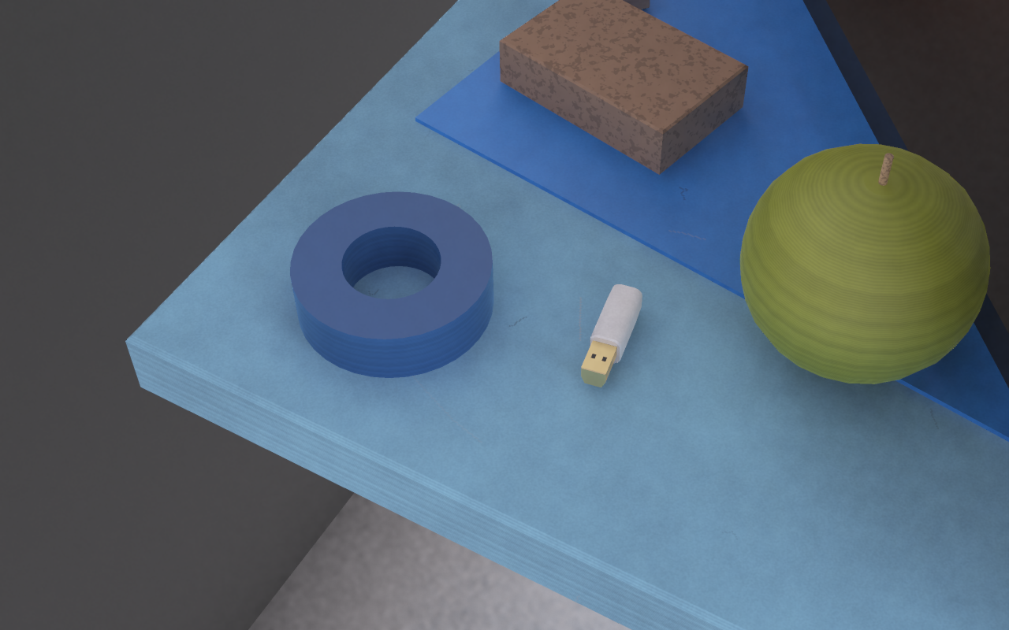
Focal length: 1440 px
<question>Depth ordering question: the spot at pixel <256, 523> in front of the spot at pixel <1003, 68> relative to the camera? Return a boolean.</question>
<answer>false</answer>
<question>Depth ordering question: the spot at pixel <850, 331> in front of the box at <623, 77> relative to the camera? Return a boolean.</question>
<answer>true</answer>
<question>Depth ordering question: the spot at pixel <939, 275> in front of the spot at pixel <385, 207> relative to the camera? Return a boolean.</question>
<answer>true</answer>
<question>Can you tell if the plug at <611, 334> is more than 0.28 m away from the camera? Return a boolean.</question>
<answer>true</answer>
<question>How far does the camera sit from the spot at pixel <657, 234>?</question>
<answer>0.493 m</answer>
